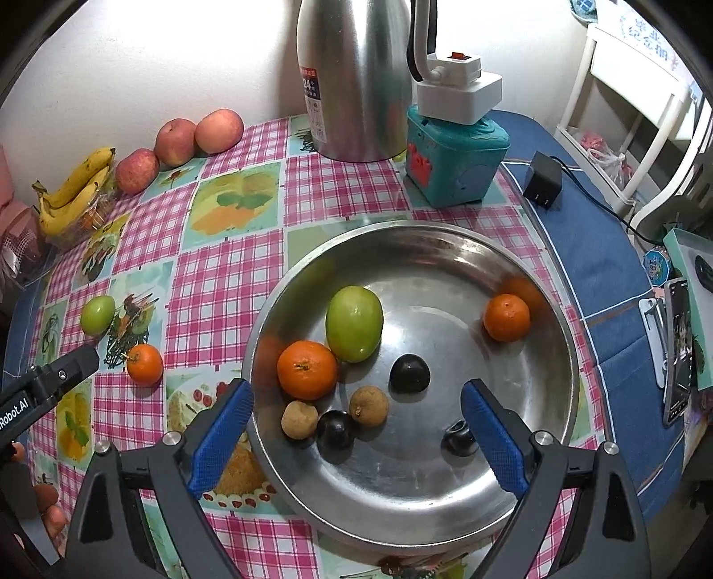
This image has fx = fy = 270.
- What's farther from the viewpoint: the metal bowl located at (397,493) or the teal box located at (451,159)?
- the teal box
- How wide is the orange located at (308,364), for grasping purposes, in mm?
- 38 mm
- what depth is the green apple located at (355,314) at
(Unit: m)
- 0.171 m
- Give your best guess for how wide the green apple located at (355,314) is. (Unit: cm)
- 3.6 cm
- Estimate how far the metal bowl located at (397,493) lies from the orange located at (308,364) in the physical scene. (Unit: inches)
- 4.3 in
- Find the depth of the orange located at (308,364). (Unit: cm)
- 16.3 cm
